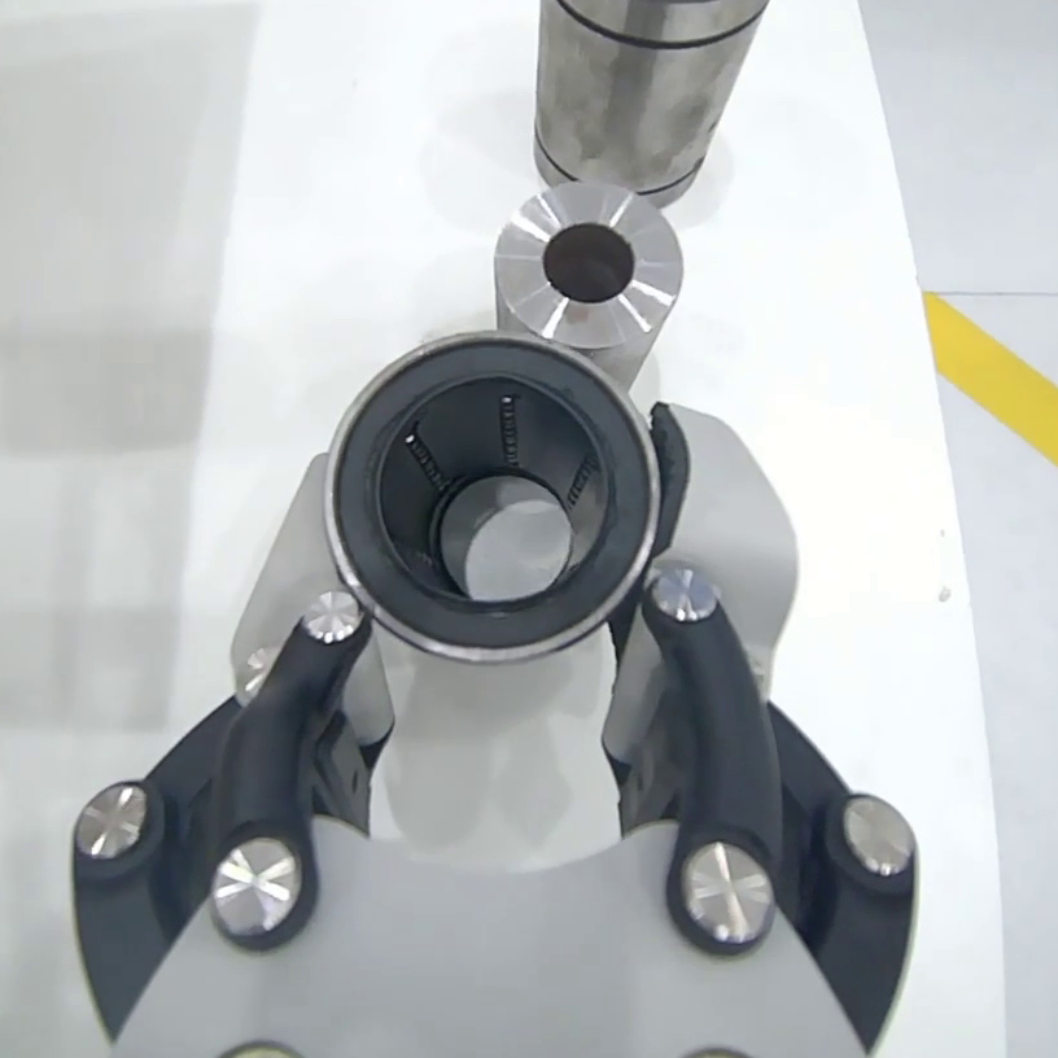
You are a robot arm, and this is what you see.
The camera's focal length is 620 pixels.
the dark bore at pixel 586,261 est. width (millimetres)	18
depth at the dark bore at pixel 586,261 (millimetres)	124
